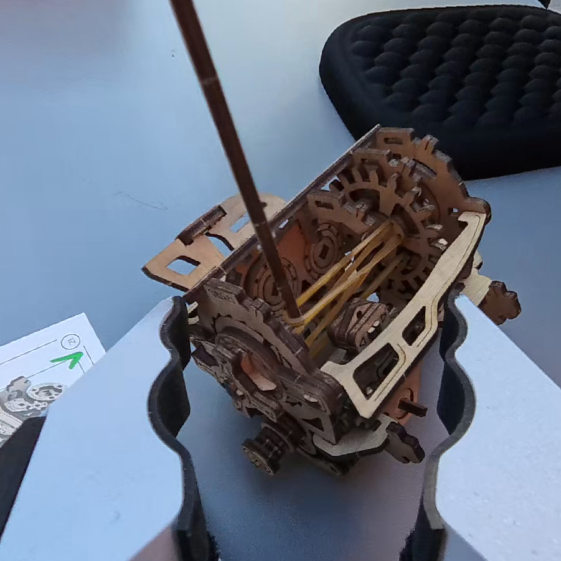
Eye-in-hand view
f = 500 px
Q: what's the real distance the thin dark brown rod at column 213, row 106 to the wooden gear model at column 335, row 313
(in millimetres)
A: 66 mm
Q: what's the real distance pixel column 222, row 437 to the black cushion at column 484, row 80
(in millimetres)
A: 233 mm
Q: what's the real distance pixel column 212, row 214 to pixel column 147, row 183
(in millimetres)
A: 99 mm
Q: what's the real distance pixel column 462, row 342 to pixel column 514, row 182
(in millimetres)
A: 183 mm
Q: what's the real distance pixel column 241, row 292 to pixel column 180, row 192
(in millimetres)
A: 129 mm
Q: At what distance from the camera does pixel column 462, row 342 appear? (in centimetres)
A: 10.7 cm
